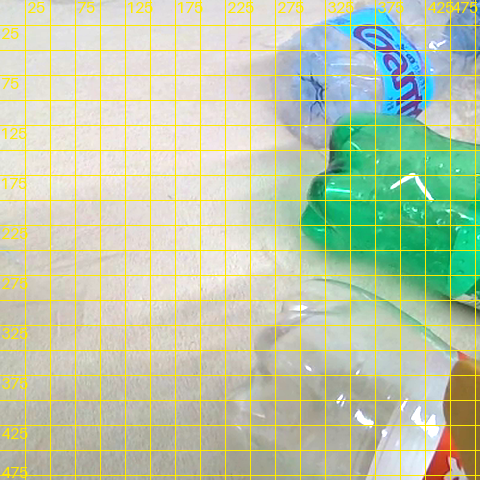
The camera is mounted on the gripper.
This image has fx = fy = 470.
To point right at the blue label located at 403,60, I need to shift 9.9 cm to the right and 3.8 cm up.
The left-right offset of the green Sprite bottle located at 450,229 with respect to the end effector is 8.5 cm to the right.
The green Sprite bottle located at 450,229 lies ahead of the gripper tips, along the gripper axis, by 7.6 cm.
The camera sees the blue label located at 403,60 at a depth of 23.8 cm.
